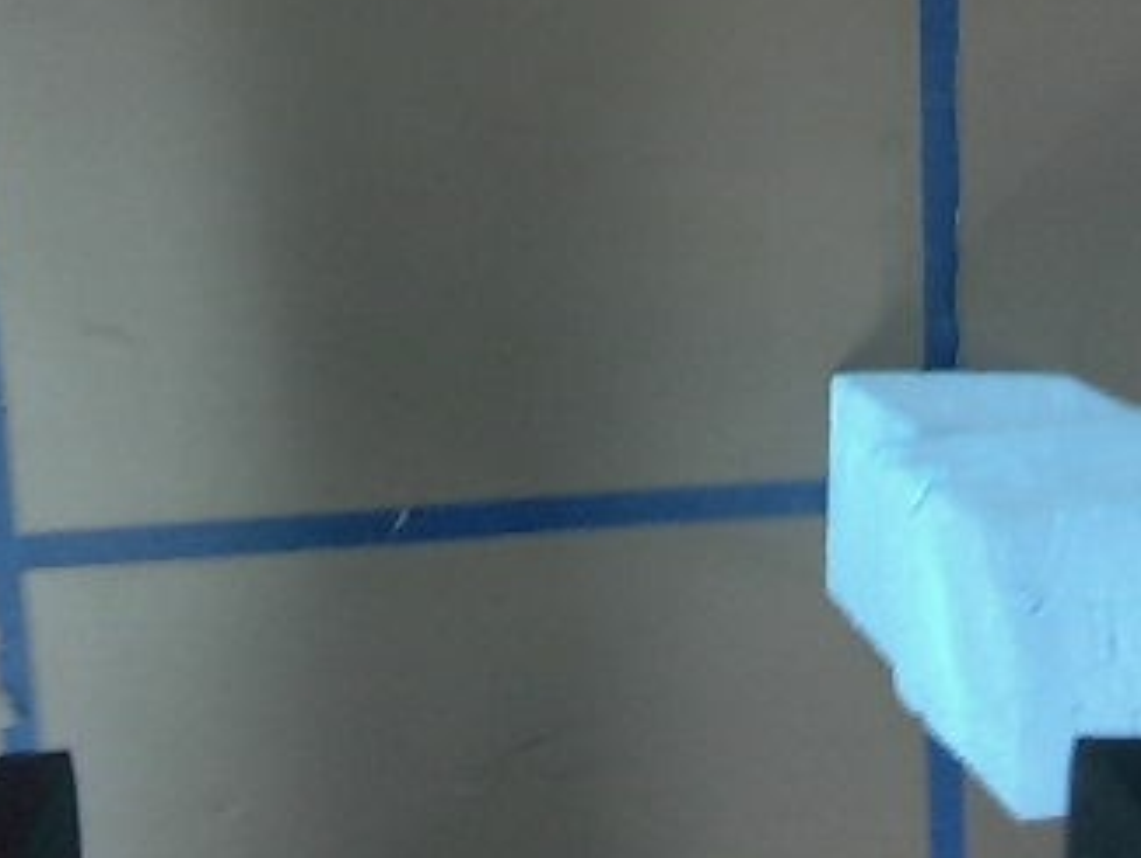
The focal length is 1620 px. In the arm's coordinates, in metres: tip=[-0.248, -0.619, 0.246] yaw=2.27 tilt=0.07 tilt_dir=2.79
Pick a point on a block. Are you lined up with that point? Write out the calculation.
Block: at (1062, 565)
Where the gripper would land: (439, 356)
Error right in the picture ≈ 0.112 m
Error up in the picture ≈ -0.024 m
Picture right, in the arm's axes = (cos(yaw), sin(yaw)) = (cos(2.27), sin(2.27)) = (-0.644, 0.765)
Picture up, in the arm's axes = (-sin(yaw), cos(yaw)) = (-0.765, -0.644)
Move = error right × picture right + error up × picture up = 0.112 × (-0.644, 0.765) + (-0.024) × (-0.765, -0.644) = (-0.054, 0.101) m
New position = tip + move = (-0.248, -0.619) + (-0.054, 0.101) = (-0.302, -0.518) m
Length of the move = √((-0.054)² + 0.101²) = 0.115 m
Lined up (within 0.02 m)? 0.115 ≥ 0.02, so no
